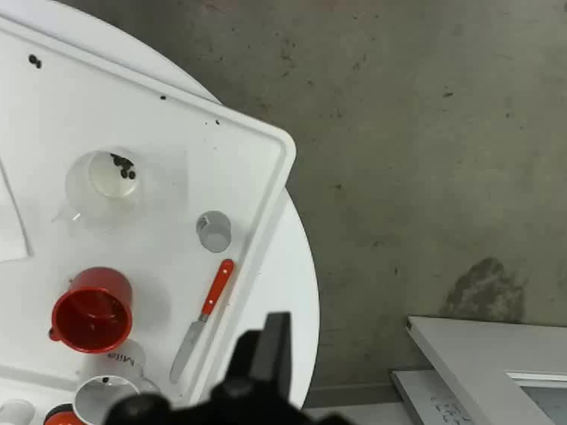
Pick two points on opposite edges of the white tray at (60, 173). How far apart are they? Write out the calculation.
Physical size ≈ 43.7 cm
Edge pixels: (30, 384), (78, 49)
Size in pixels = √((78 − 30)² + (384 − 49)²) = 338 px
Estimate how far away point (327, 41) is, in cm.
137.1
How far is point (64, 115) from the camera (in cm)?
64.7
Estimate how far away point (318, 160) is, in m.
1.476
